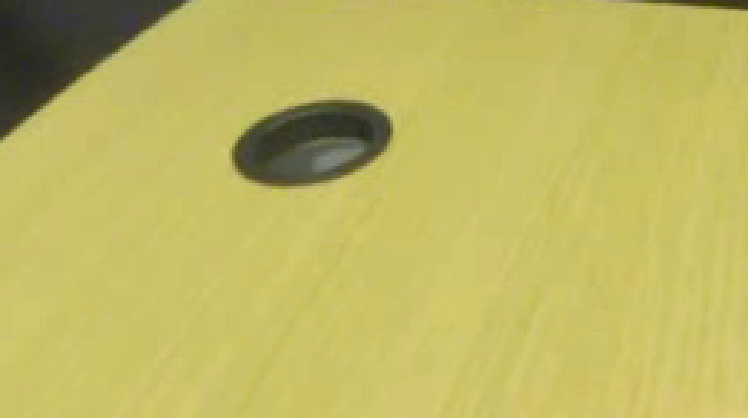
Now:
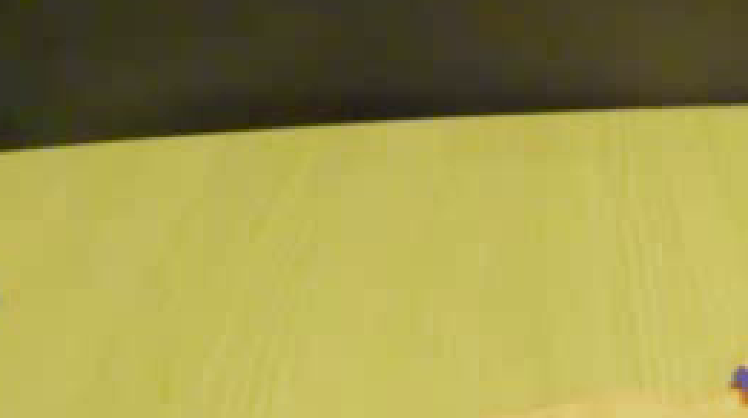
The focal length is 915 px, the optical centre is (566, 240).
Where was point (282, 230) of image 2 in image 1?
[734, 104]
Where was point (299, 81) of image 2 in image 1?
out of view
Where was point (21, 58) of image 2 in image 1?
out of view
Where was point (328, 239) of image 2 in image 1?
out of view
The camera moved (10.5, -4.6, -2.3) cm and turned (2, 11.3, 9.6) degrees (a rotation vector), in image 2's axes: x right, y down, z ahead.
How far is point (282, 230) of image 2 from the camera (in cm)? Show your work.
Same point in image 1: (734, 104)
Lens distortion: too large to triangulate
Depth ≈ 37.1 cm
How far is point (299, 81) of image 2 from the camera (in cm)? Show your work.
Same point in image 1: out of view, so can't triangulate
Depth ≈ 43.2 cm
